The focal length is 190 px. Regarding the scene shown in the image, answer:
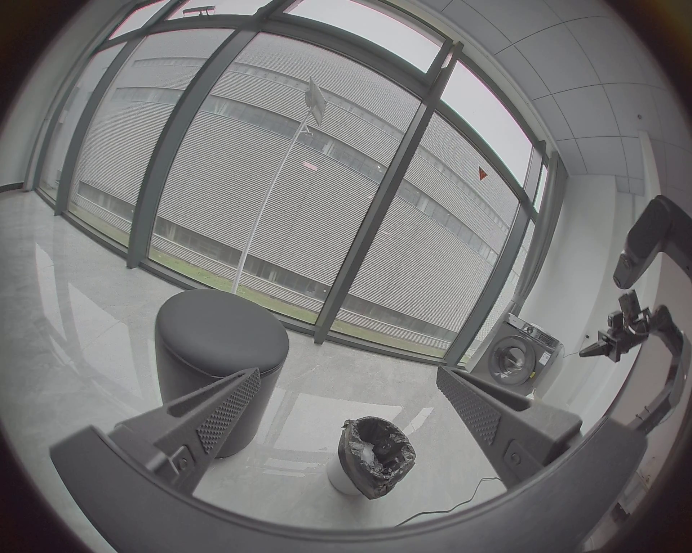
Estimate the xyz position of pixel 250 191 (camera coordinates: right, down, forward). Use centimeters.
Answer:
(-58.3, -52.6, 100.1)

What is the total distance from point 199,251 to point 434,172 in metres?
1.713

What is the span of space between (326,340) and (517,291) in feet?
6.437

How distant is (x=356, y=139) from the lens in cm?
102.2

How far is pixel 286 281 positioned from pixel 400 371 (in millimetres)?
1085

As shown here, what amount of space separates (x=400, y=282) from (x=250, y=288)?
41.97 inches

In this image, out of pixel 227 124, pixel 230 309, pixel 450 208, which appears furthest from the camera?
pixel 450 208

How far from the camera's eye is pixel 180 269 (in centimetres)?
101.9

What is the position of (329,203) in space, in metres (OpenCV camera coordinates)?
(-0.100, -0.468, 1.125)

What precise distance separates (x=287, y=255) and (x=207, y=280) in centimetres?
58.6

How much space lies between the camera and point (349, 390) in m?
0.938

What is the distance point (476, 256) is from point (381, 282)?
0.951 m

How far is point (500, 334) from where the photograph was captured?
54.90 inches

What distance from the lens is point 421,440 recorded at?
737 millimetres

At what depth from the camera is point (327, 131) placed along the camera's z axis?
3.183 feet

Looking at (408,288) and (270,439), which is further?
(408,288)

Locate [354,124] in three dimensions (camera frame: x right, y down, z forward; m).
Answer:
(0.054, -0.977, 0.984)

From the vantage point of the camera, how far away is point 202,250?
1026 millimetres

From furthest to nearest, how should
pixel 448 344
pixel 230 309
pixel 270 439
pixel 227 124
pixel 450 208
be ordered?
1. pixel 448 344
2. pixel 450 208
3. pixel 227 124
4. pixel 270 439
5. pixel 230 309

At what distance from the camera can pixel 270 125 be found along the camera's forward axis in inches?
35.44

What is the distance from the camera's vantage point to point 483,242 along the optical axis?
1.449 metres

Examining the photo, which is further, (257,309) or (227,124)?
(227,124)
